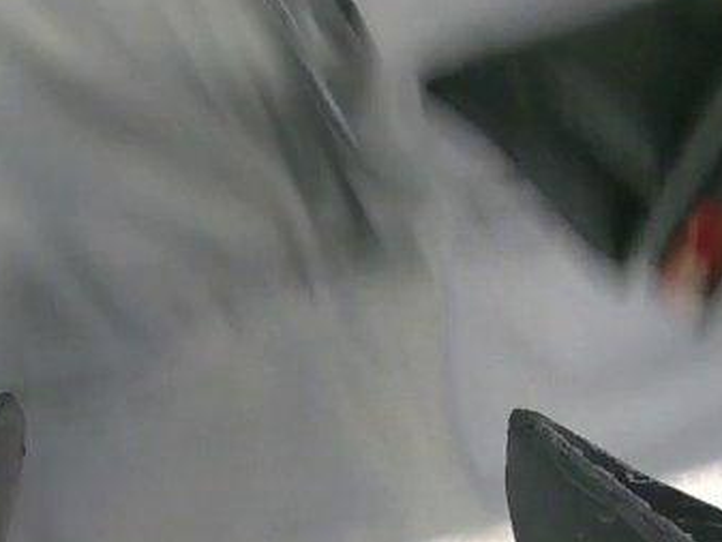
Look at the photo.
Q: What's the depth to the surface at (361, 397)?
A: 0.267 m.
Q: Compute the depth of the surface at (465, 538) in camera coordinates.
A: 0.303 m.
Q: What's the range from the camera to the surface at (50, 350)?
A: 0.212 m.
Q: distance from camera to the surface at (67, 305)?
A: 0.213 m.
